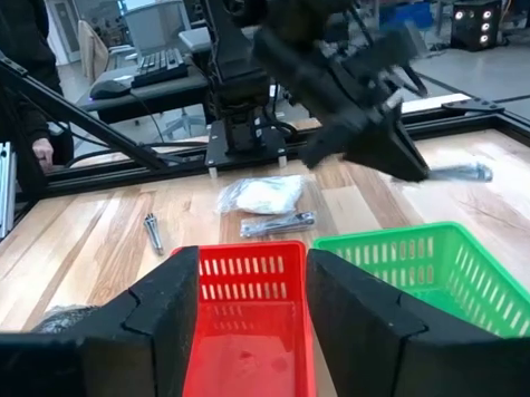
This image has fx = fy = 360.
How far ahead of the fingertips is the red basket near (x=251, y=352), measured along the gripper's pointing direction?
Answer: roughly 12.4 centimeters
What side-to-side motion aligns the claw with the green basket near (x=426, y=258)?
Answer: 15.6 centimeters to the right
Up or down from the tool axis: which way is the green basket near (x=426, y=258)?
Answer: down
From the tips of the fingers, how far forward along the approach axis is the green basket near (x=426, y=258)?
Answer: roughly 15.6 centimeters
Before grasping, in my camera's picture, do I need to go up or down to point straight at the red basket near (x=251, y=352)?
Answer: down
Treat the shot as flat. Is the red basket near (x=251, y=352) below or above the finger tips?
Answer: below
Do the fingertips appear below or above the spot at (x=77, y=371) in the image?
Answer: above
